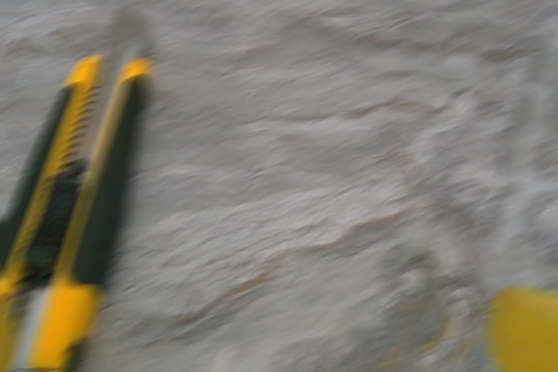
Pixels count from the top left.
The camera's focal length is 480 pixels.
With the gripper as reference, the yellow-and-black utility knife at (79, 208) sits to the left.
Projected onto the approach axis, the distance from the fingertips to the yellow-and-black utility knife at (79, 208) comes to 2.5 inches.
